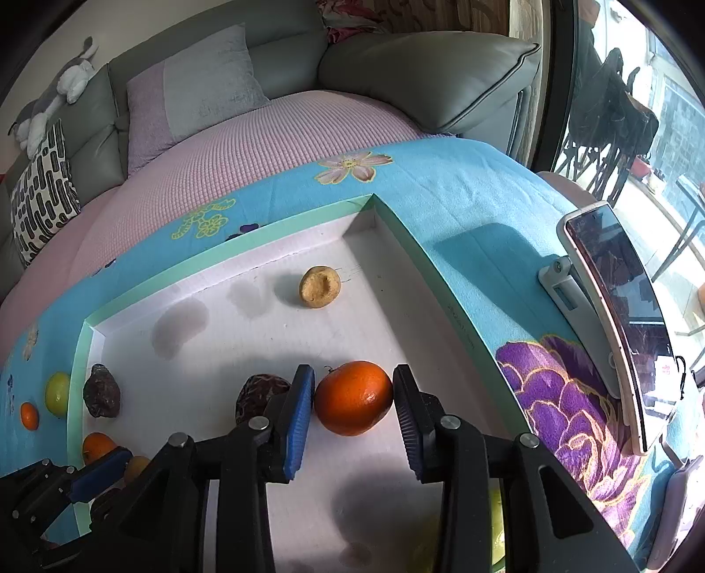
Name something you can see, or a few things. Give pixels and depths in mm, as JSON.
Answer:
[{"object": "orange", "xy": [354, 398], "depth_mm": 103}]

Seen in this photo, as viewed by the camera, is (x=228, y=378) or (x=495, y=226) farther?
(x=495, y=226)

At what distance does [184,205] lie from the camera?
310 mm

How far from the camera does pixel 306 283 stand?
15.7cm

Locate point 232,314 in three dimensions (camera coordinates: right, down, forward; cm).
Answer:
(-8.3, 0.8, 17.7)

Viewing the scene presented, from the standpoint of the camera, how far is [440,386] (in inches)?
5.23

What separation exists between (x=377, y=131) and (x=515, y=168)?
8.12 inches

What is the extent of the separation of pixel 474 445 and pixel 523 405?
7.7 cm

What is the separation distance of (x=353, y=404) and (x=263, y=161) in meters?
0.341

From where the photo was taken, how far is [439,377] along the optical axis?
0.136m

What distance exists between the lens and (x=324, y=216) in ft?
0.618

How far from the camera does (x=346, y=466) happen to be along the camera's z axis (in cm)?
11.7

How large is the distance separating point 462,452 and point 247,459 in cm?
6.0

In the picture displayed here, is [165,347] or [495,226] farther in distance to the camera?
[495,226]

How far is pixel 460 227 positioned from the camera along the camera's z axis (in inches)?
7.71

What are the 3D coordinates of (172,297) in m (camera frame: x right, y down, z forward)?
(-0.147, -0.005, 0.189)

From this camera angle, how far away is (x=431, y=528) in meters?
0.093

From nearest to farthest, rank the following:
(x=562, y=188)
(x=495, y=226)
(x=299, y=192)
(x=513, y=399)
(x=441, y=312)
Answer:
1. (x=513, y=399)
2. (x=441, y=312)
3. (x=495, y=226)
4. (x=299, y=192)
5. (x=562, y=188)
